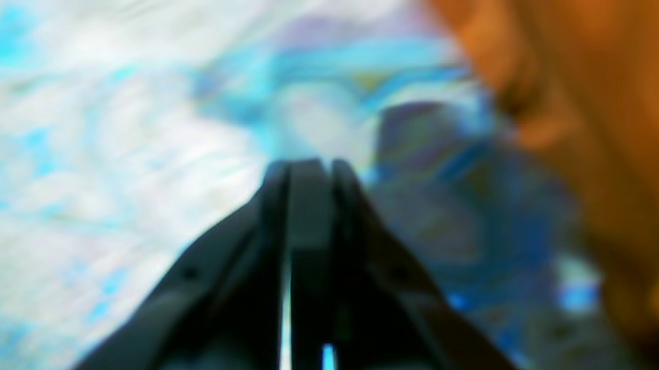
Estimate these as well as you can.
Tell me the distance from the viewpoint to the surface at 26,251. 299 millimeters.
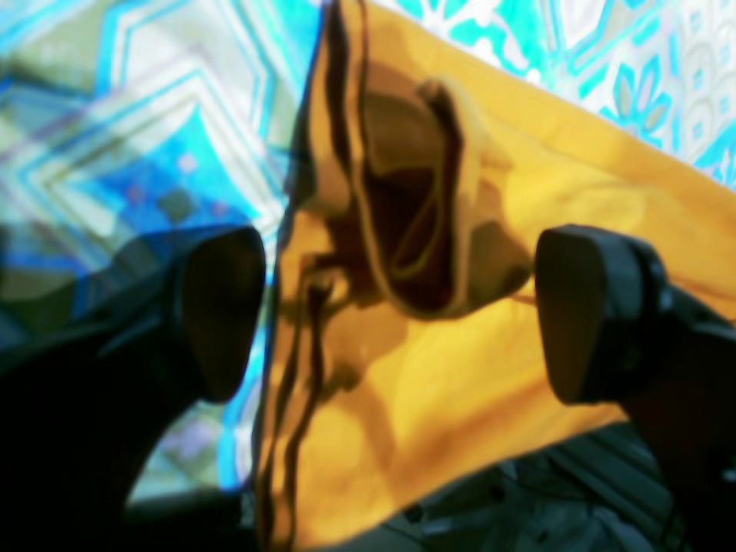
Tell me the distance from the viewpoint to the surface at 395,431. 124 millimeters.
